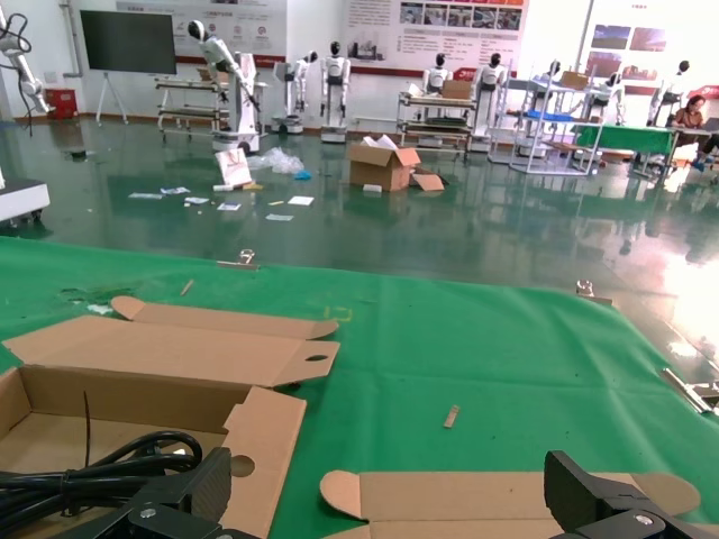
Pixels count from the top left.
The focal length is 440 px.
Query: For this image, determine the depth of the glossy floor at (x=506, y=236). Report lengths in centimeters.
Result: It's 343cm away.
Query: What is the depth value of the open cardboard carton at (x=382, y=167) (centimeters)?
Result: Around 415cm.
Query: What is the distance between the camera and the spot at (x=402, y=258) (centimeters)?
Result: It's roughly 295cm from the lens.
Query: Distance of the spot at (x=146, y=75) from the lens (centimeters)?
Result: Its depth is about 604cm.
Query: Pick the farther one: the spot at (x=308, y=523) or the spot at (x=648, y=163).
Result: the spot at (x=648, y=163)
Query: Estimate the camera's range to the spot at (x=534, y=62). Report lengths in centimeters.
Result: Close to 561cm.
